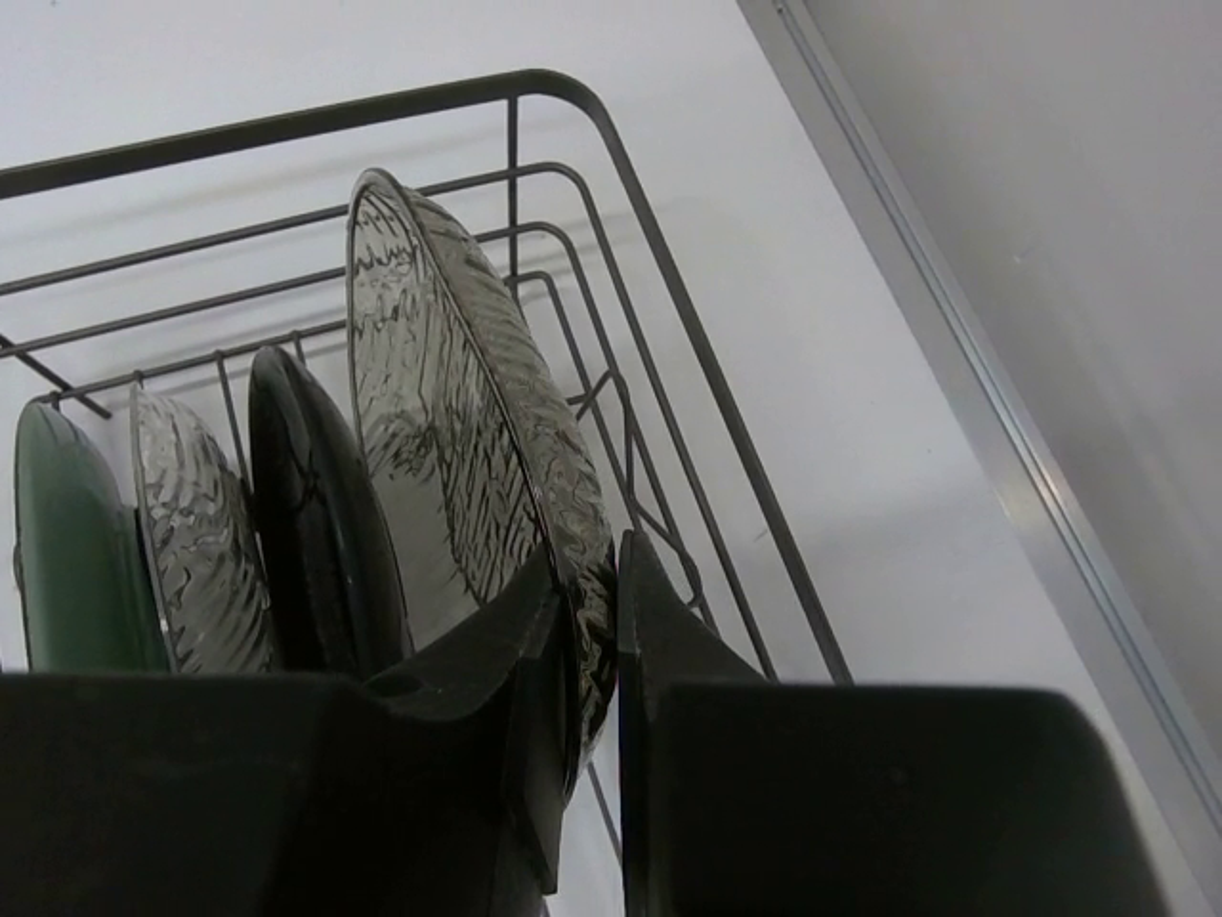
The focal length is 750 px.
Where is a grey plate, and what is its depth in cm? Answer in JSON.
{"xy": [210, 587], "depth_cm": 17.6}
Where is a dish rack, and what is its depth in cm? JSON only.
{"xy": [604, 402], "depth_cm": 33.3}
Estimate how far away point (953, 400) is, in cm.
37.2
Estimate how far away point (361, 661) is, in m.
0.162
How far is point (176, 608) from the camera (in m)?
0.170
